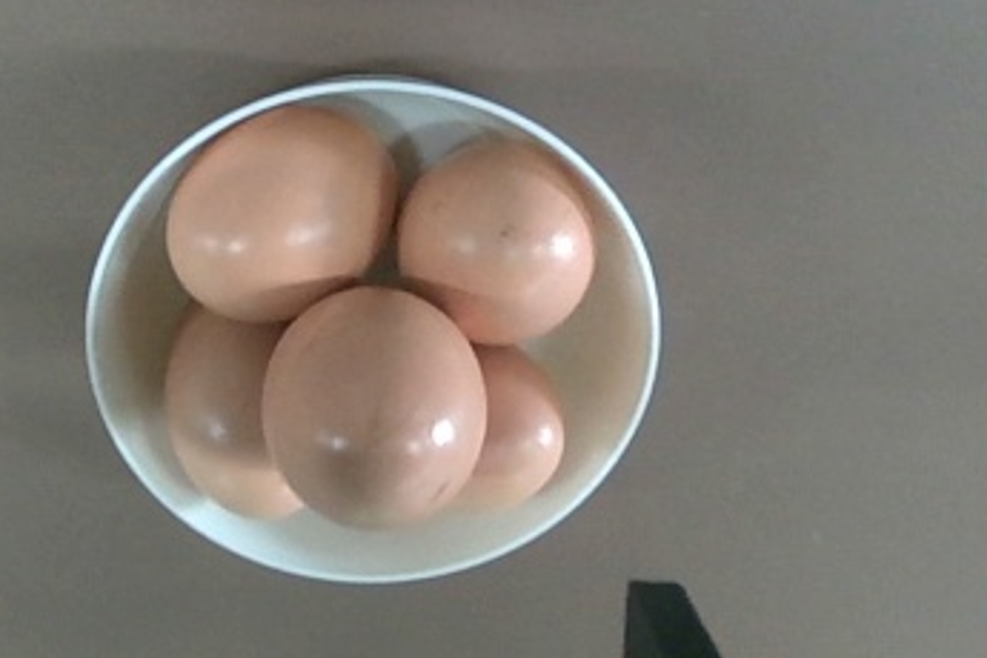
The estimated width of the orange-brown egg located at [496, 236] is 4 cm.
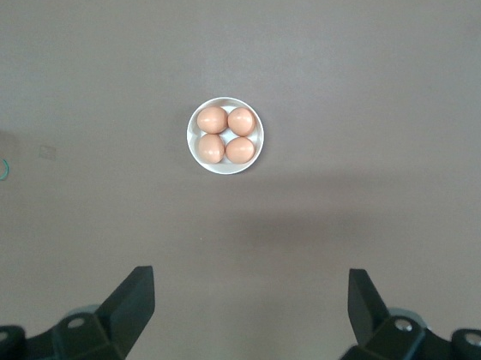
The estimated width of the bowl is 12 cm.
